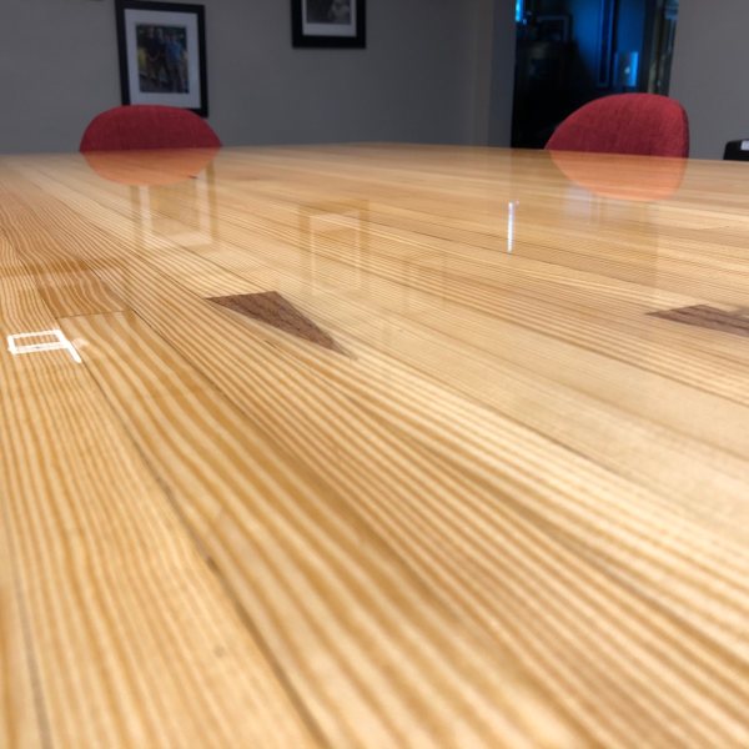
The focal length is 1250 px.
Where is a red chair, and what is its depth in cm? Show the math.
Position in the image: (626, 126)
Endpoints: (554, 131), (688, 124)
Size in pixels = sqrt((688 - 554)^2 + (131 - 124)^2) = 134 px
Actual size: about 43.0 cm
Distance from the camera = focal length * actual size / size in pixels = 1250 * 43.0 / 134 = 401.1 cm
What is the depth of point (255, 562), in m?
1.278
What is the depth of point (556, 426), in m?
1.387
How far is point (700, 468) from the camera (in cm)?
133.9
